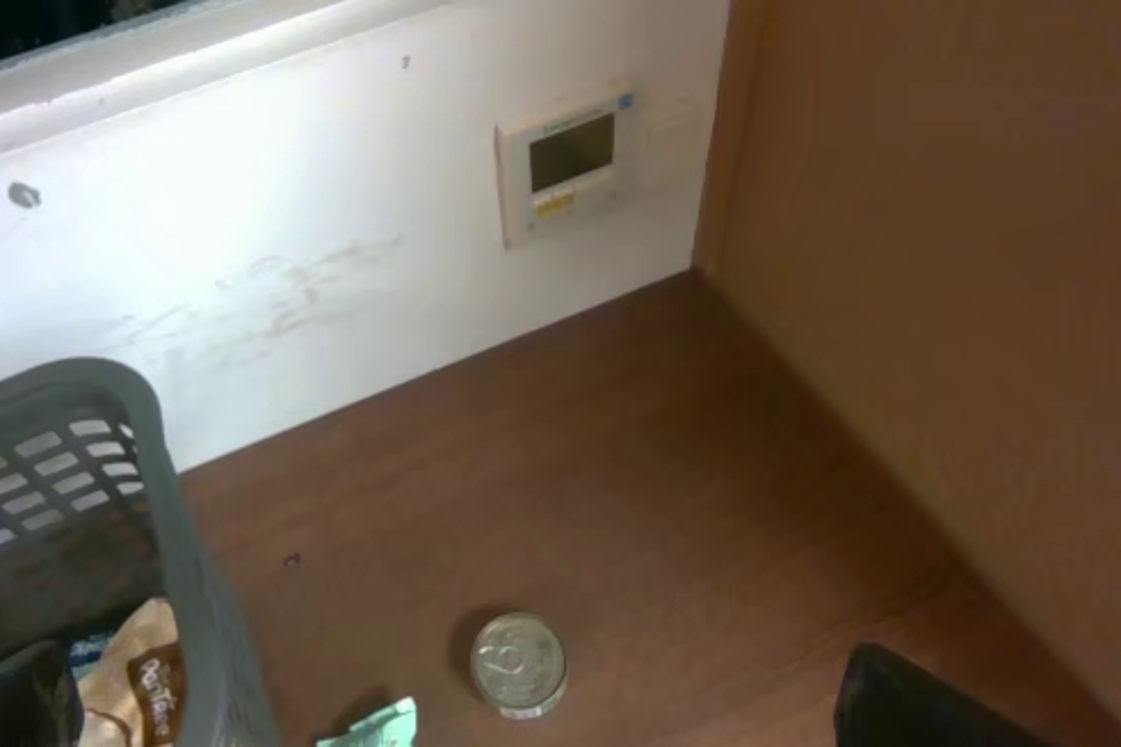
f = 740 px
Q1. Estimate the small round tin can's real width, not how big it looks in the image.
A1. about 7.8 cm

